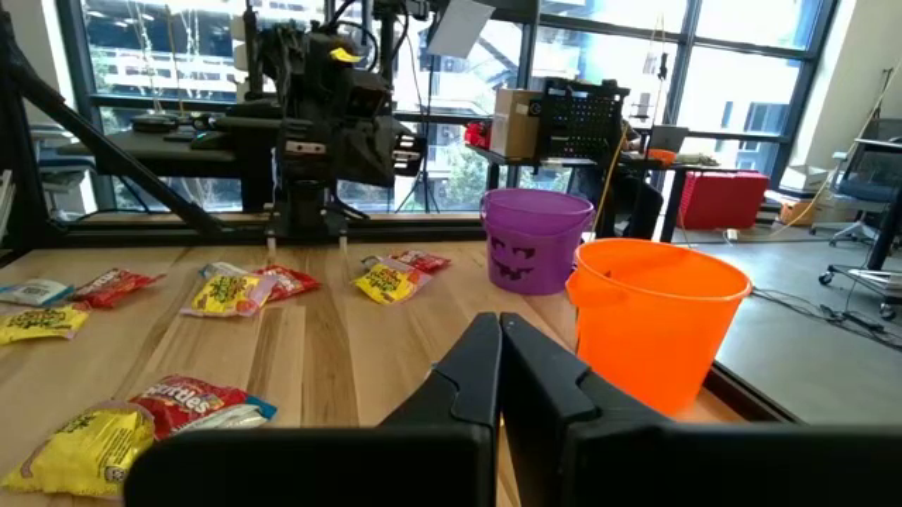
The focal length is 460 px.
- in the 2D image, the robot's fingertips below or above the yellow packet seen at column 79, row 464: Above
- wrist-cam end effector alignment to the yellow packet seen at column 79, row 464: Left 9.3 inches, down 6.2 inches
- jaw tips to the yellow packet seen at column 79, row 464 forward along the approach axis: 4.4 inches
